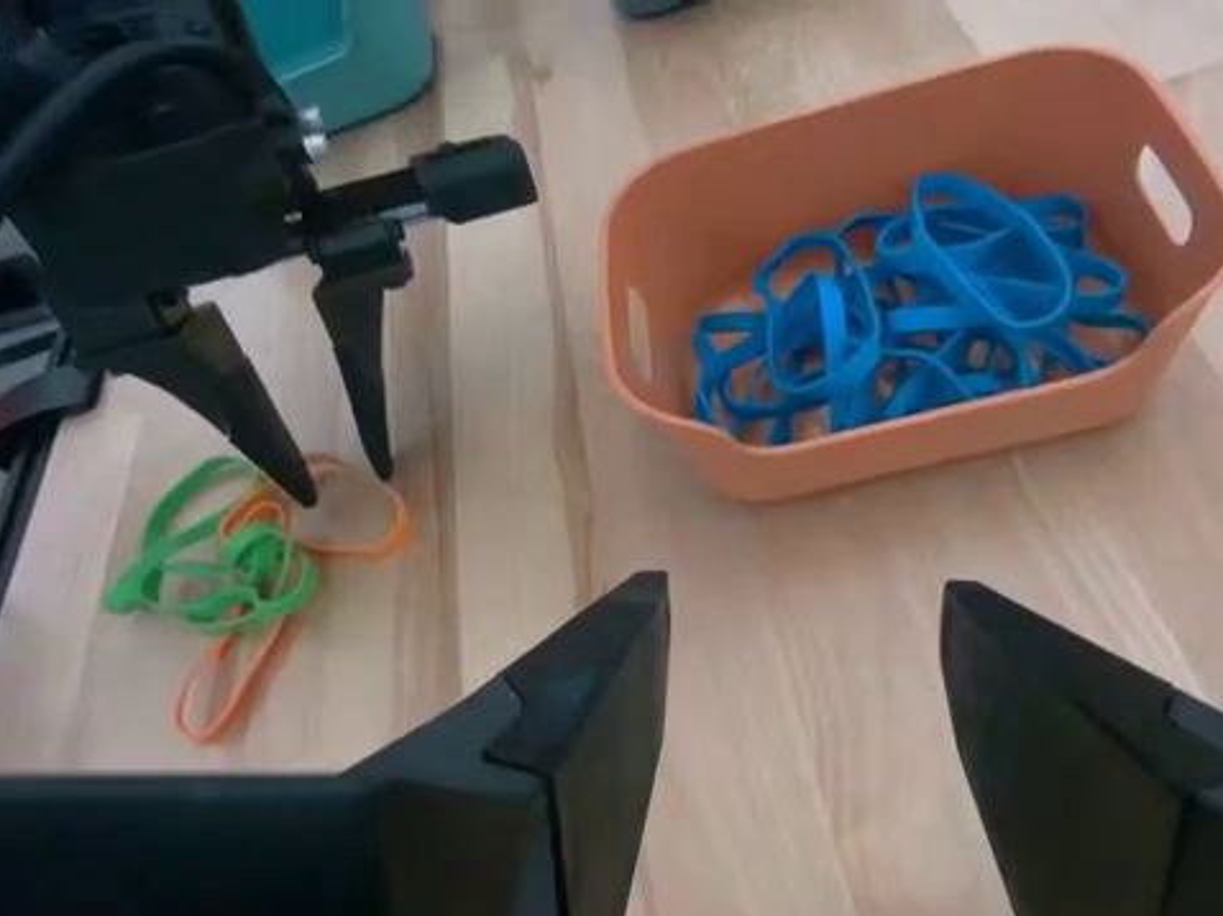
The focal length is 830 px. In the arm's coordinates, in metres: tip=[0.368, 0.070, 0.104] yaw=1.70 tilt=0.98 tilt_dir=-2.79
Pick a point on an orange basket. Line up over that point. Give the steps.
Orange basket: at (1047, 118)
Where the gripper would land: (918, 787)
Gap right in the image ≈ 0.063 m
Gap up in the image ≈ 0.176 m
Image right, in the arm's axes = (cos(yaw), sin(yaw)) = (cos(1.70), sin(1.70)) = (-0.129, 0.992)
Image up, in the arm's axes = (-sin(yaw), cos(yaw)) = (-0.992, -0.129)
Move = gap right × image right + gap up × image up = 0.063 × (-0.129, 0.992) + 0.176 × (-0.992, -0.129) = (-0.183, 0.040) m
Goal = tip + move = (0.368, 0.070) + (-0.183, 0.040) = (0.185, 0.110) m
Distance to move = √((-0.183)² + 0.040²) = 0.187 m
Lined up before moving (within 0.02 m)? 0.187 ≥ 0.02, so no
